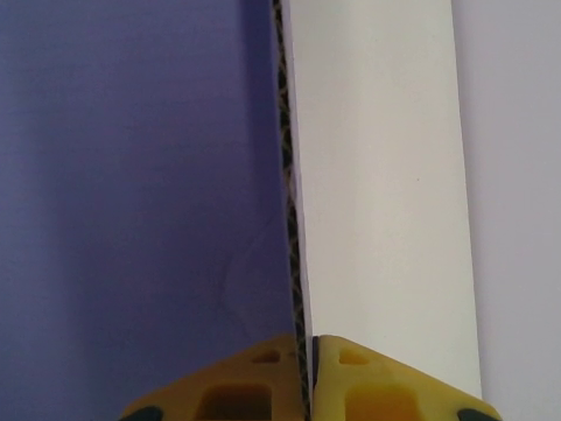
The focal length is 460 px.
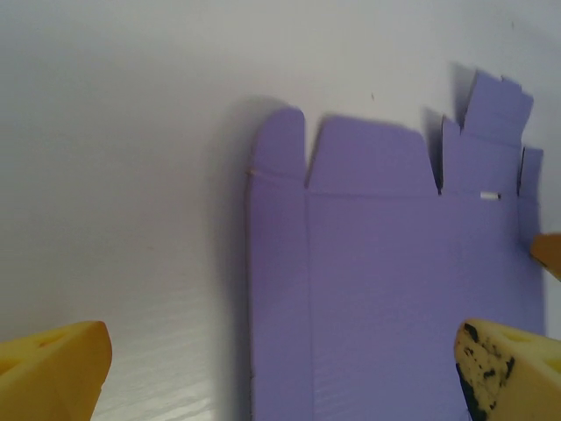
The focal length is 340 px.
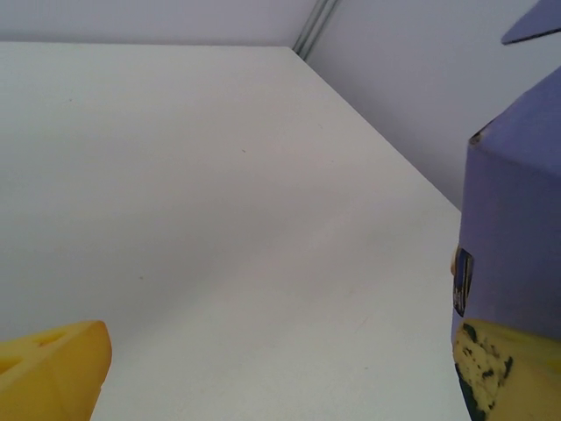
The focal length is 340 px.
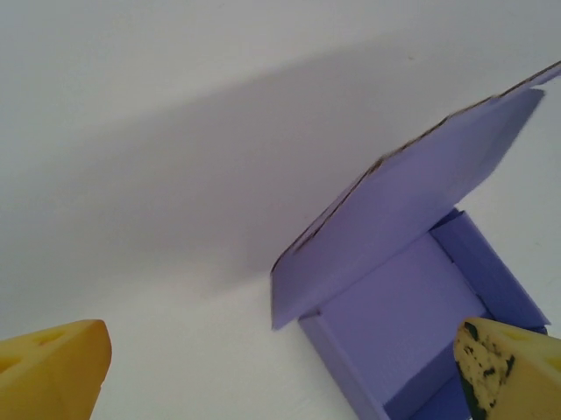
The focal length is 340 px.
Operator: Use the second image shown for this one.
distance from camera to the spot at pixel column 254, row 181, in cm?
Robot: 14.0
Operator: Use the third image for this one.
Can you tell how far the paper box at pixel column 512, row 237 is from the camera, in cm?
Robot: 8.1
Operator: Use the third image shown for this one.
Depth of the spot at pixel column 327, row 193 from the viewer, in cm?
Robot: 49.2
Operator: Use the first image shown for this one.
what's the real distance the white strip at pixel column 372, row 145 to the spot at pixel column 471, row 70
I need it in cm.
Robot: 18.1
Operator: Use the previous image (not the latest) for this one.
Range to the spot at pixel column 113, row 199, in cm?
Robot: 32.7
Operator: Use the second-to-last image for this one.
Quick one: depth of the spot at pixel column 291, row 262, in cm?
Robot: 38.1
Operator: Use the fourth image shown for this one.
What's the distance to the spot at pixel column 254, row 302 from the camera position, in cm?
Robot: 24.7
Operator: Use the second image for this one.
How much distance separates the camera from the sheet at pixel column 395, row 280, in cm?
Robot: 19.1
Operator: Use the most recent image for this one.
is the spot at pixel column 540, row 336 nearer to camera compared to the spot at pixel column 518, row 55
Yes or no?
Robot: yes
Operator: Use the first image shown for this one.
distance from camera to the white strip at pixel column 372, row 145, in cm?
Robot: 33.1
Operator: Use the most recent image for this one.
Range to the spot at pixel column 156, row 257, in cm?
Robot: 24.2
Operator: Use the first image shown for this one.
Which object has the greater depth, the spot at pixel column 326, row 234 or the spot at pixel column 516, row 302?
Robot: spot at pixel column 516, row 302
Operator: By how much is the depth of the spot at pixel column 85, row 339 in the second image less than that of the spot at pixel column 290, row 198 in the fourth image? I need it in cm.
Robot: 19.8
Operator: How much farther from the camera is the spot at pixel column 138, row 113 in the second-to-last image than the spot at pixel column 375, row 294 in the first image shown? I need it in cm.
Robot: 8.2
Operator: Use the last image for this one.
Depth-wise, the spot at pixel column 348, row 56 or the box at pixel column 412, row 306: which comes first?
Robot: box at pixel column 412, row 306
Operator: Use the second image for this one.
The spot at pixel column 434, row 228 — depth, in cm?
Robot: 21.7
